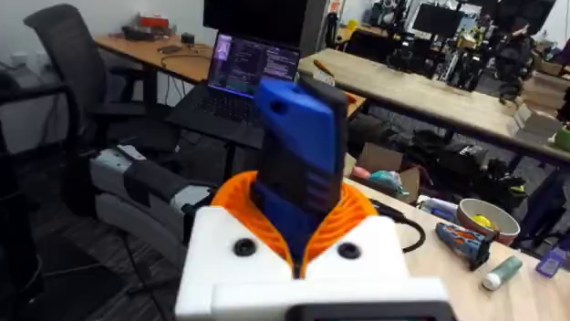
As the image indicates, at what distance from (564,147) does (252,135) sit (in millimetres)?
1786

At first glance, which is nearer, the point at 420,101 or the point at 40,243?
the point at 40,243

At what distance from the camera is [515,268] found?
0.704m

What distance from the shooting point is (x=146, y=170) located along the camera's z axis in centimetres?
45.9

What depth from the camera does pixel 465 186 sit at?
239.1 cm

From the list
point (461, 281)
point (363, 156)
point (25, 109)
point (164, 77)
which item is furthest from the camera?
point (164, 77)

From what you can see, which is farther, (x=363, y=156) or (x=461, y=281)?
(x=363, y=156)

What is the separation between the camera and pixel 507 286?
686mm

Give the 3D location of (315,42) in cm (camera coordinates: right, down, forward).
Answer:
(26.1, -102.4, 286.6)

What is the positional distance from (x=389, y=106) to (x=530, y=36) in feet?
15.272

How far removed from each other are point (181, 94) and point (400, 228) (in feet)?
7.394

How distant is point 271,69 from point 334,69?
126.6 cm

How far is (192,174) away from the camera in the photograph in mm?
2187

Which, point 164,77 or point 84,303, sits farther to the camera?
point 164,77

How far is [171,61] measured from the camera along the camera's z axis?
5.820ft

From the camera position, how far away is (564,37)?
4.963 meters

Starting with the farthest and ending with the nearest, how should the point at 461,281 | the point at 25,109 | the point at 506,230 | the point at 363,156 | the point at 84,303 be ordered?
the point at 25,109, the point at 84,303, the point at 363,156, the point at 506,230, the point at 461,281

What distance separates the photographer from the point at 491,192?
7.505 feet

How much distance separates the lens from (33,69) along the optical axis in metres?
1.753

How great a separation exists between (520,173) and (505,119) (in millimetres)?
1375

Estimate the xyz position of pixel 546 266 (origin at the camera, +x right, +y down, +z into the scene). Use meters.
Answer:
(0.576, 0.234, 0.732)

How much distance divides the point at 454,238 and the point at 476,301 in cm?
14.2

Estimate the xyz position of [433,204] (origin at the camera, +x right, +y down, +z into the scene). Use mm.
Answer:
(478, 142, 1070)
